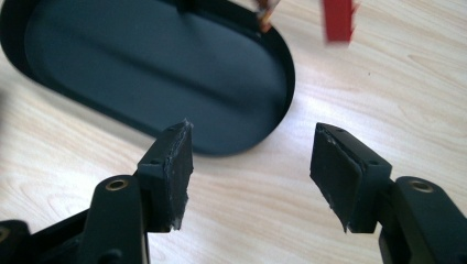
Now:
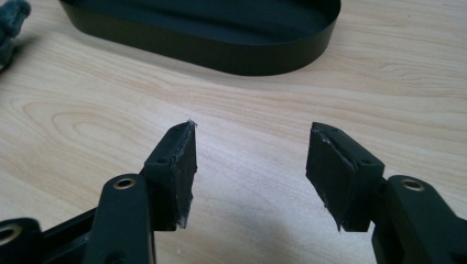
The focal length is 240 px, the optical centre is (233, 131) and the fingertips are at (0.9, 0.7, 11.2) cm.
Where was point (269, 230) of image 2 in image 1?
out of view
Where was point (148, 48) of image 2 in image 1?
[115, 116]
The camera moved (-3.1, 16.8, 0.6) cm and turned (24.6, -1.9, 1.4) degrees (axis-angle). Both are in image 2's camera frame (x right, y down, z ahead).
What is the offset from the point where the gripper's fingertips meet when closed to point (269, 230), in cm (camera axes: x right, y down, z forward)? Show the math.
In image 1: out of view, so can't triangulate
Estimated depth ≈ 12.7 cm
Right of the camera = (x - centre x) * depth / focal length = (269 - 233) * 12.7 / 240 = 1.9 cm
Down from the camera = (y - centre y) * depth / focal length = (230 - 131) * 12.7 / 240 = 5.2 cm
Offset = (right, down, depth) - fingertips = (1.9, 5.2, 12.7) - (0.9, 0.7, 11.2) = (1.0, 4.5, 1.5) cm
Is that point where the fingertips would close? no
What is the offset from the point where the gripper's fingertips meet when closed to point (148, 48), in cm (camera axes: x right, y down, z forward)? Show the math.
In image 1: (115, 116)
Lens distortion: small
With the camera's turn undone = (115, 116) rotated by (-24.6, 1.9, -1.4) degrees = (118, 226)
Parallax in y = 226 - 48 = 178 px
Pixels from centre = 226 - 131 = 95 px
Depth = (focal length * move down - pixels from centre * move ahead) / parallax = (240 * 16.8 - 95 * 0.6) / 178 = (4032 - 57) / 178 = 3975 / 178 = 22.3 cm
Right of the camera = (x - centre x) * depth / focal length = (148 - 233) * 22.3 / 240 = -7.9 cm
Down from the camera = (y - centre y) * depth / focal length = (48 - 131) * 22.3 / 240 = -7.7 cm
Offset = (right, down, depth) - fingertips = (-7.9, -7.7, 22.3) - (0.9, 0.7, 11.2) = (-8.8, -8.4, 11.1) cm
Is that point where the fingertips would close? no
